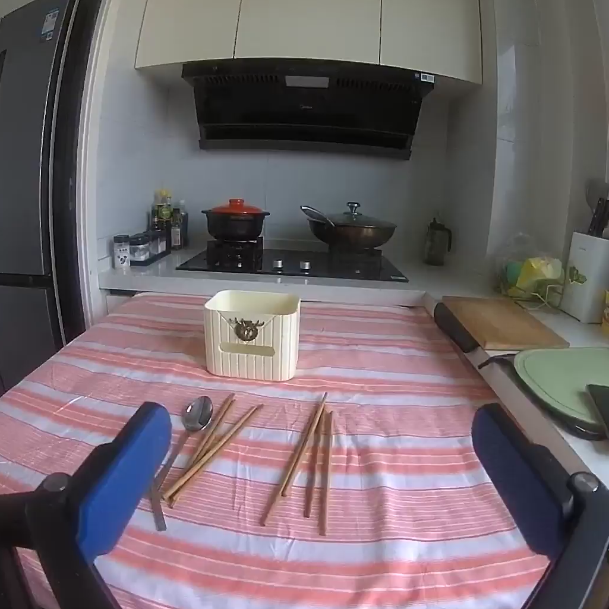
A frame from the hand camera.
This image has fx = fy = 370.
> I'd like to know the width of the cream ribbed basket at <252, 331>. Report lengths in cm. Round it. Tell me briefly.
Best guess: 16 centimeters.
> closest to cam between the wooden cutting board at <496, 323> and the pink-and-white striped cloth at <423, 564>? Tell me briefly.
Should be the pink-and-white striped cloth.
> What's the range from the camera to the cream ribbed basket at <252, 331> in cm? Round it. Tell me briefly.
60 centimeters, roughly.
